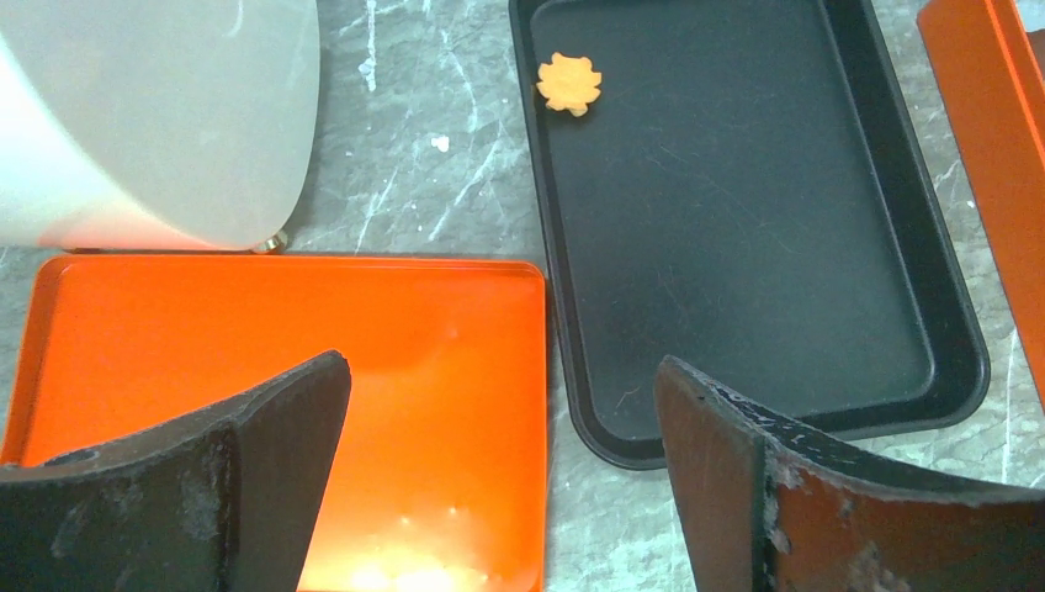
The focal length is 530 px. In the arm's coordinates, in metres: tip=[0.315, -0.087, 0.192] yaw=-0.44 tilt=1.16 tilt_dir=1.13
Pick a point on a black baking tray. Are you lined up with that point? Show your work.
Black baking tray: at (749, 243)
Where the gripper would land if it went straight down: (510, 408)
Gap right in the picture ≈ 0.153 m
Gap up in the picture ≈ 0.105 m
Picture right, in the arm's axes = (cos(yaw), sin(yaw)) = (cos(-0.44), sin(-0.44)) = (0.905, -0.426)
Picture up, in the arm's axes = (-sin(yaw), cos(yaw)) = (0.426, 0.905)
Move = gap right × picture right + gap up × picture up = 0.153 × (0.905, -0.426) + 0.105 × (0.426, 0.905) = (0.183, 0.030) m
New position = tip + move = (0.315, -0.087) + (0.183, 0.030) = (0.498, -0.057) m
Length of the move = √(0.183² + 0.030²) = 0.185 m
Lined up (within 0.02 m)? 0.185 ≥ 0.02, so no
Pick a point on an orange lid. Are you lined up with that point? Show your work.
Orange lid: at (162, 332)
Where the gripper would land if it went straight down: (510, 408)
Gap right in the picture ≈ -0.223 m
Gap up in the picture ≈ 0.045 m
Picture right, in the arm's axes = (cos(yaw), sin(yaw)) = (cos(-0.44), sin(-0.44)) = (0.905, -0.426)
Picture up, in the arm's axes = (-sin(yaw), cos(yaw)) = (0.426, 0.905)
Move = gap right × picture right + gap up × picture up = -0.223 × (0.905, -0.426) + 0.045 × (0.426, 0.905) = (-0.183, 0.136) m
New position = tip + move = (0.315, -0.087) + (-0.183, 0.136) = (0.132, 0.049) m
Length of the move = √((-0.183)² + 0.136²) = 0.228 m
Lined up (within 0.02 m)? 0.228 ≥ 0.02, so no
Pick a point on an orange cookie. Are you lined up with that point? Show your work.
Orange cookie: at (567, 85)
Where the gripper would land if it went straight down: (510, 408)
Gap right in the picture ≈ 0.035 m
Gap up in the picture ≈ 0.209 m
Picture right, in the arm's axes = (cos(yaw), sin(yaw)) = (cos(-0.44), sin(-0.44)) = (0.905, -0.426)
Picture up, in the arm's axes = (-sin(yaw), cos(yaw)) = (0.426, 0.905)
Move = gap right × picture right + gap up × picture up = 0.035 × (0.905, -0.426) + 0.209 × (0.426, 0.905) = (0.121, 0.174) m
New position = tip + move = (0.315, -0.087) + (0.121, 0.174) = (0.436, 0.087) m
Length of the move = √(0.121² + 0.174²) = 0.212 m
Lined up (within 0.02 m)? 0.212 ≥ 0.02, so no
